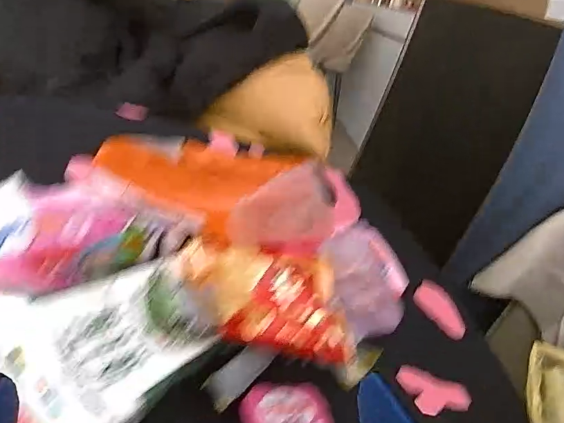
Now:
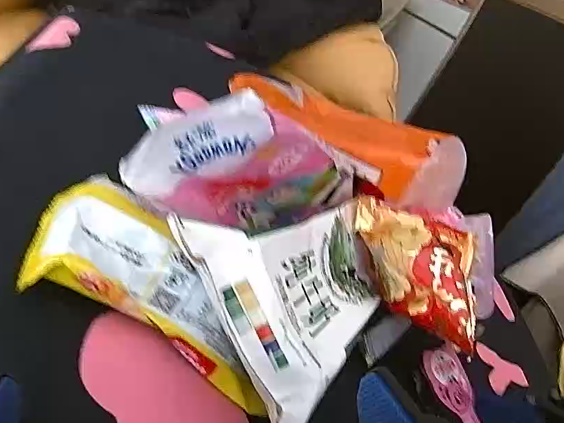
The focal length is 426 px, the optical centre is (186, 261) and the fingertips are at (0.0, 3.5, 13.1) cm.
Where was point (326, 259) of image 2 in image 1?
[143, 311]
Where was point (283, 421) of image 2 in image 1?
out of view
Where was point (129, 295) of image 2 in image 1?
out of view
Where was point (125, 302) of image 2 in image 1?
out of view
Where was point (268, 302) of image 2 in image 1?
[46, 362]
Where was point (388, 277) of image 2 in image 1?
[230, 316]
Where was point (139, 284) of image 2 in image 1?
out of view
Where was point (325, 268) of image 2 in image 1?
[142, 319]
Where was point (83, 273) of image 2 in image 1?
out of view
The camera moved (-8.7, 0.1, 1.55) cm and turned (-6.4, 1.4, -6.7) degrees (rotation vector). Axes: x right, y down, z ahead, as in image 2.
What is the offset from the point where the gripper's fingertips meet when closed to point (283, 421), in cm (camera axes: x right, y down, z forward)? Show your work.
Match in image 1: out of view, so can't triangulate
Depth ≈ 12.8 cm
Right of the camera ≈ 3.1 cm
Down from the camera ≈ 5.2 cm
Offset = (right, down, depth) - fingertips = (3.1, 5.2, 12.8) - (0.0, 3.5, 13.1) = (3.1, 1.7, -0.3) cm
Would the fingertips close on that exact spot? maybe
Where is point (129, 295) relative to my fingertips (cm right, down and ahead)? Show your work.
Match in image 1: out of view, so can't triangulate
Depth ≈ 15.0 cm
Right of the camera = (x - centre x) · depth / focal length = (129 - 186) · 15.0 / 426 = -2.0 cm
Down from the camera = (y - centre y) · depth / focal length = (295 - 261) · 15.0 / 426 = 1.2 cm
Offset = (right, down, depth) - fingertips = (-2.0, 1.2, 15.0) - (0.0, 3.5, 13.1) = (-2.0, -2.3, 1.9) cm
Would the fingertips close on that exact spot? no
